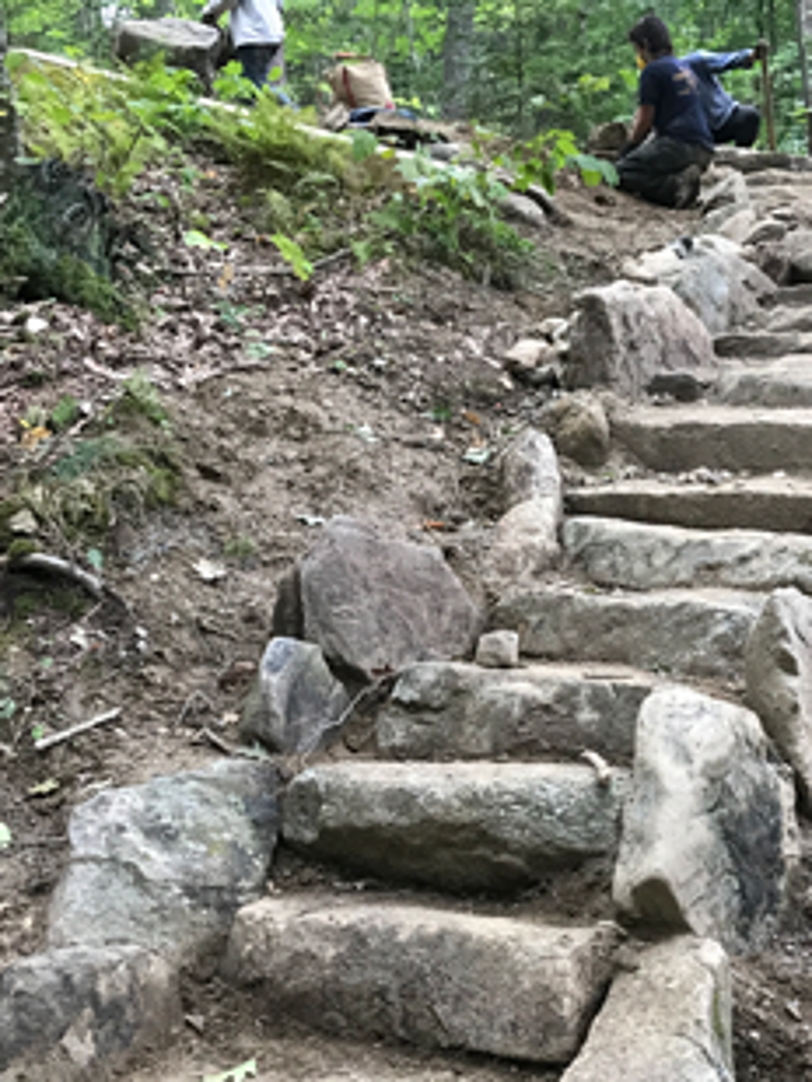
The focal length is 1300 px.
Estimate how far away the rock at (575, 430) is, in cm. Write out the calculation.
Edge pixels: (584, 392), (584, 468)
Real size ~ 34.0 cm
Apparent size = 468 - 392 = 76 px
Distance = focal length * real size / apparent size = 1300 * 34.0 / 76 = 581.6 cm
